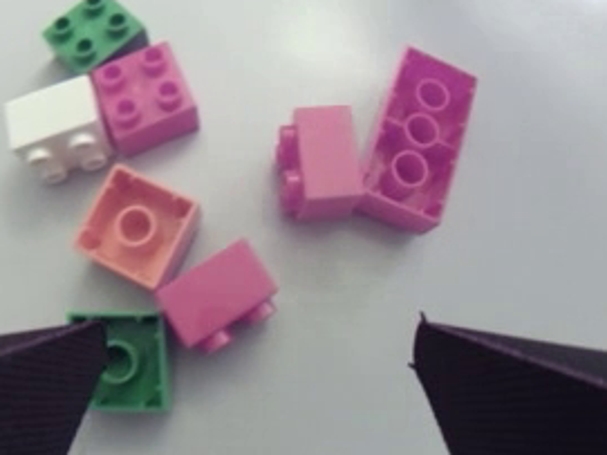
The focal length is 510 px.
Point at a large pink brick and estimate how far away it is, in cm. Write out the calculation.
Location: (415, 140)
Edges: (379, 131), (457, 152)
Apparent span = sqrt((457 - 379)^2 + (152 - 131)^2) = 81 px
Actual span: about 3.0 cm
Depth = focal length * actual span / apparent span = 510 * 3.0 / 81 = 18.9 cm
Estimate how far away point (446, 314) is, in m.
0.176
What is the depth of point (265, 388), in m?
0.167
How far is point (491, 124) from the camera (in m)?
0.199
